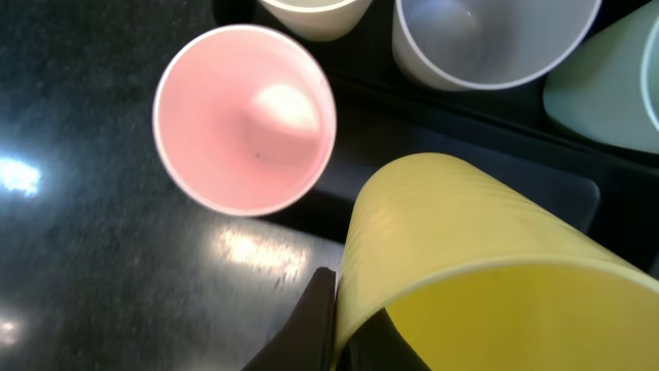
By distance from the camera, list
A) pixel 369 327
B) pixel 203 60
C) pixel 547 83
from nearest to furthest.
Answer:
pixel 369 327 < pixel 203 60 < pixel 547 83

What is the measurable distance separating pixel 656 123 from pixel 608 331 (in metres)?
0.09

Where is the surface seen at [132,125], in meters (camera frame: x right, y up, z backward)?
(-0.128, 0.041, -0.224)

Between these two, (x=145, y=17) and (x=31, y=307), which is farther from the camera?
(x=31, y=307)

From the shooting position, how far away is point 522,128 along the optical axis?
0.20m

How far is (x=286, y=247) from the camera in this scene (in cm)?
23.0

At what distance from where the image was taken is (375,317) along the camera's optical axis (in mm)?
68

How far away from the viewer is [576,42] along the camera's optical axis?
0.422 feet

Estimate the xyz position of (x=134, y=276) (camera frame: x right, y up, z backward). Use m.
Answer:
(-0.132, -0.064, -0.234)

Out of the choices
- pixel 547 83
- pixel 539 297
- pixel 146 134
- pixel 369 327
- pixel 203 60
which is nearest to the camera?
pixel 369 327

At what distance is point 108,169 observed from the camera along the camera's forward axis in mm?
227

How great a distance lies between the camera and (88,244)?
0.23m

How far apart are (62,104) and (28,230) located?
0.302ft

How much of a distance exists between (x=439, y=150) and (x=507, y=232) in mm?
156

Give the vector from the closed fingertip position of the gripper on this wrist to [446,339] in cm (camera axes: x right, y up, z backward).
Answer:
(4.7, -2.3, -3.0)

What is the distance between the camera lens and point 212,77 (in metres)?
0.15

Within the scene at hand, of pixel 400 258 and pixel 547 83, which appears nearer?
pixel 400 258

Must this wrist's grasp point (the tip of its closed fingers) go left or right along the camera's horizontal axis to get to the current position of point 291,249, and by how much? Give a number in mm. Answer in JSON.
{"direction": "left", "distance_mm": 21}

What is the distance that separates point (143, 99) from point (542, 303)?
0.799 feet

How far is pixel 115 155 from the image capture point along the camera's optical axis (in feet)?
0.74

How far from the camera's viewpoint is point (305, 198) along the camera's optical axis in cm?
22.5

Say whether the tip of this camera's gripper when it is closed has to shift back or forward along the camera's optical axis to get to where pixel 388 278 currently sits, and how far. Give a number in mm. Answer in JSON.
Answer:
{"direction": "back", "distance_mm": 27}

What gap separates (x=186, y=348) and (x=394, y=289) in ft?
0.74

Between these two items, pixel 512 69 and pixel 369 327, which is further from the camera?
pixel 512 69

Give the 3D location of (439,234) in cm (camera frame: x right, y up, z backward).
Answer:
(2.7, -1.1, -7.6)

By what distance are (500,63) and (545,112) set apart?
0.192ft

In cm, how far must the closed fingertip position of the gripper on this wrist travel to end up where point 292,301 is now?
14.4
